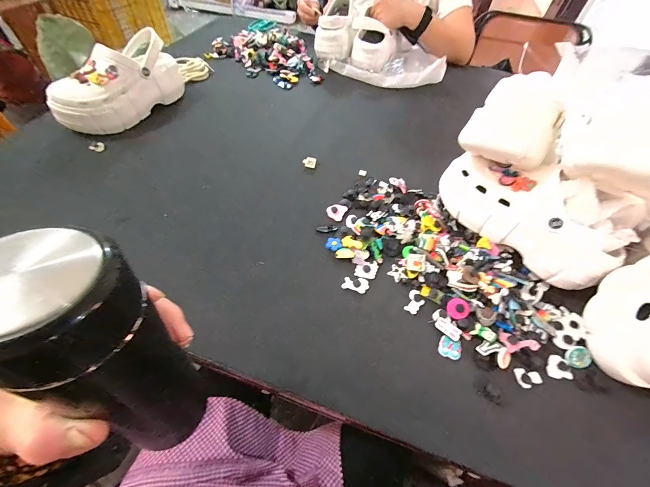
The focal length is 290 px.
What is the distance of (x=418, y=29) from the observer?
765mm

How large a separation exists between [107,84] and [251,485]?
0.721 meters

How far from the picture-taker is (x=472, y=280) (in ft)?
1.252

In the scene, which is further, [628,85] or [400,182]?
[628,85]

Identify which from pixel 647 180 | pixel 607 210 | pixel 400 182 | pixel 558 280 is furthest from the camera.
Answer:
pixel 400 182

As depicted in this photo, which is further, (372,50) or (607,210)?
(372,50)

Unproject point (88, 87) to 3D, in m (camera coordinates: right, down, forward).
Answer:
(-0.426, -0.282, 0.517)

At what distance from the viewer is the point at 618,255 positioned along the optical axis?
36.3 cm

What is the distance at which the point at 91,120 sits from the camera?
547 mm

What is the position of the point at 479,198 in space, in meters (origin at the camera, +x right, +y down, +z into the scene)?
(0.226, -0.065, 0.418)

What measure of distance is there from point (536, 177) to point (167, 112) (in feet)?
2.284

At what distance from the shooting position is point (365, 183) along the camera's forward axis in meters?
0.513

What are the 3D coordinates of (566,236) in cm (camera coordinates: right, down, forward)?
(31.1, -0.9, 36.7)

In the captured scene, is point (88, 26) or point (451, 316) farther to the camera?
point (88, 26)

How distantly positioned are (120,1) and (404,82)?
6.385 ft

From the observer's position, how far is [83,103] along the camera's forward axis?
515mm

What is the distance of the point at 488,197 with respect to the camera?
40.9 cm

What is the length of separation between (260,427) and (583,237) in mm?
598

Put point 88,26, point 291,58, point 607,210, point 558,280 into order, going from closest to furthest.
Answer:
point 607,210 → point 558,280 → point 291,58 → point 88,26

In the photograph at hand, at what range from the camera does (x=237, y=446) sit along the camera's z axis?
48.1 cm

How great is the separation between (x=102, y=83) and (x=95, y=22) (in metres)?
1.343

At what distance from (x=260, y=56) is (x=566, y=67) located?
28.95 inches

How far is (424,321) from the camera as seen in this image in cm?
37.2
